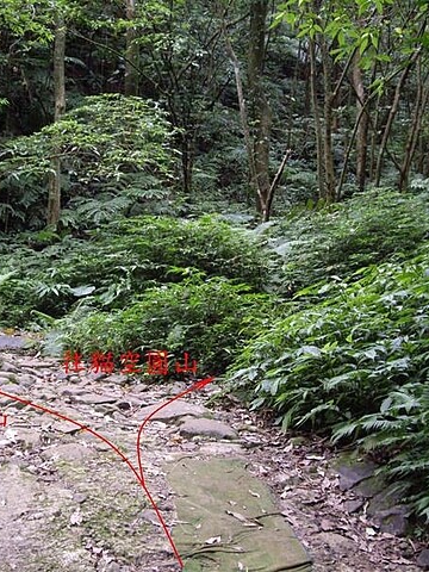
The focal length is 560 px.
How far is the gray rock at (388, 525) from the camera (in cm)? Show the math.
Endpoints: (372, 521), (407, 521)
Real size ≈ 18.1 cm
Size in pixels = 407 - 372 = 35 px
Depth = focal length * real size / size in pixels = 560 * 18.1 / 35 = 289.6 cm
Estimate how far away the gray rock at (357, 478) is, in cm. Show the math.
Endpoints: (337, 470), (374, 470)
Real size ≈ 22.1 cm
Size in pixels = 374 - 337 = 37 px
Depth = focal length * real size / size in pixels = 560 * 22.1 / 37 = 334.5 cm
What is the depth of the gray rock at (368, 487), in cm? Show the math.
Endpoints: (355, 494), (377, 478)
Real size ≈ 15.7 cm
Size in pixels = sqrt((377 - 355)^2 + (494 - 478)^2) = 27 px
Depth = focal length * real size / size in pixels = 560 * 15.7 / 27 = 325.6 cm
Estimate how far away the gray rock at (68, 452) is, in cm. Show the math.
Endpoints: (43, 452), (94, 452)
Real size ≈ 31.8 cm
Size in pixels = 94 - 43 = 51 px
Depth = focal length * real size / size in pixels = 560 * 31.8 / 51 = 349.2 cm
